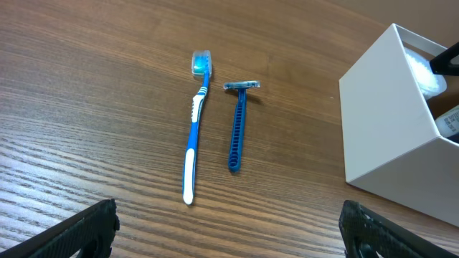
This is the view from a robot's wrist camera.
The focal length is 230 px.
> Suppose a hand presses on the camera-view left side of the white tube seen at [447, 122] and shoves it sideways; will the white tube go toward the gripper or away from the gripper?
Away from the gripper
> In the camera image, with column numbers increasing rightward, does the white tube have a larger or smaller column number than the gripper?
Larger
